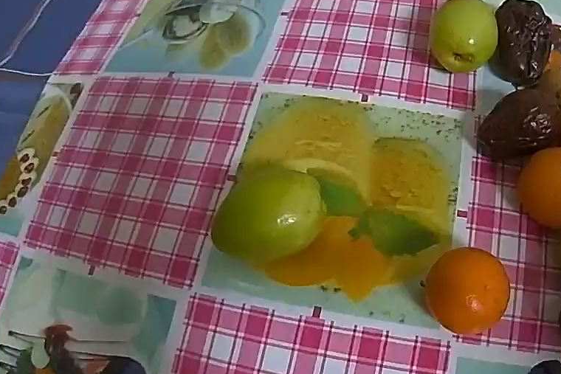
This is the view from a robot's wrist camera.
1. Is a leftward move in the image the correct choice for getting from the orange at (x=555, y=185) to the green fruit at (x=272, y=212)?
yes
2. If the orange at (x=555, y=185) were mistakenly moved to exactly where the green fruit at (x=272, y=212) is, would it shift to the left or right?
left
